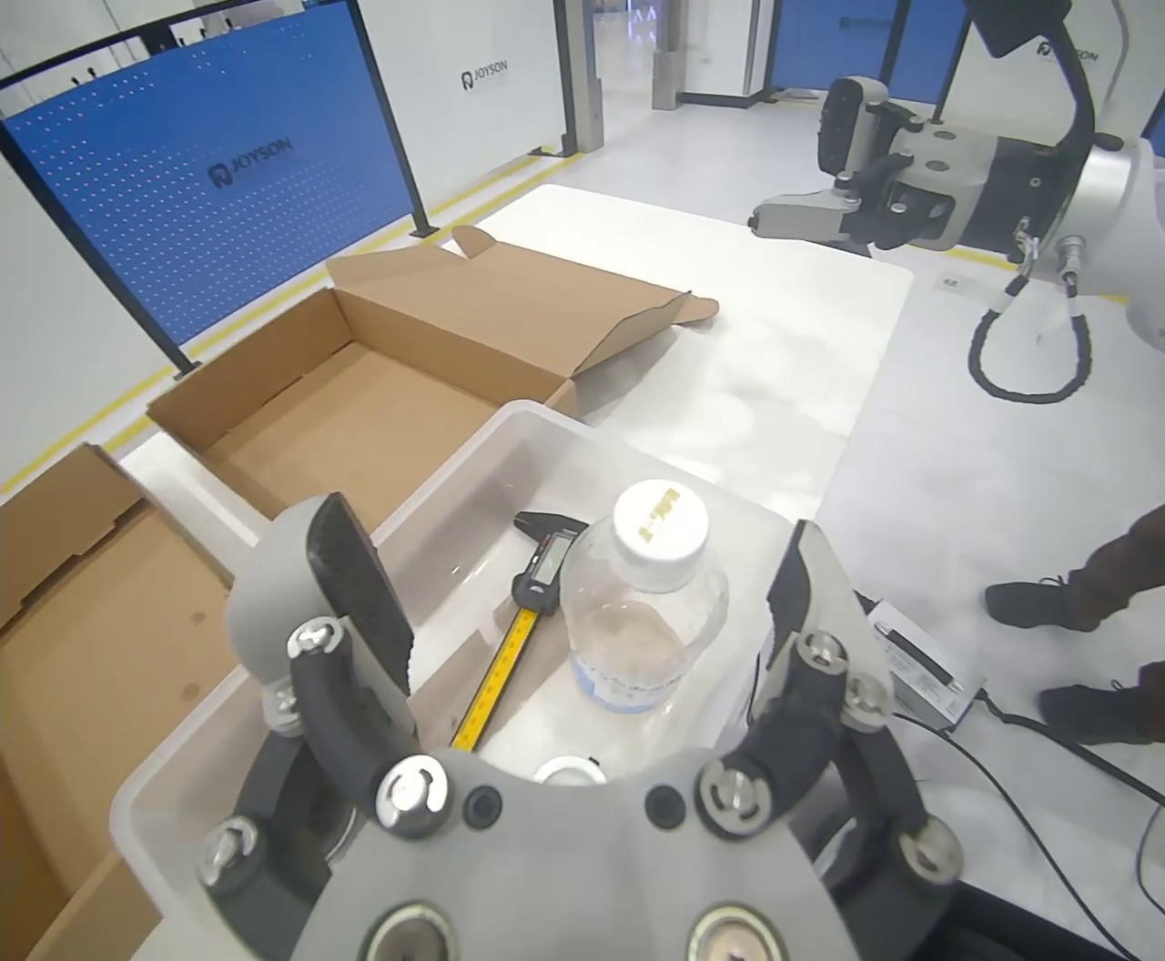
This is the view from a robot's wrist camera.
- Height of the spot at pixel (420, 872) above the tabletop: 23 cm
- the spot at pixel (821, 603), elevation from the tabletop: 20 cm
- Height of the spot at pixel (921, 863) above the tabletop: 21 cm
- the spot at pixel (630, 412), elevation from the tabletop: 0 cm
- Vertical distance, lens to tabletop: 30 cm
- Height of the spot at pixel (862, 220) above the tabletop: 19 cm
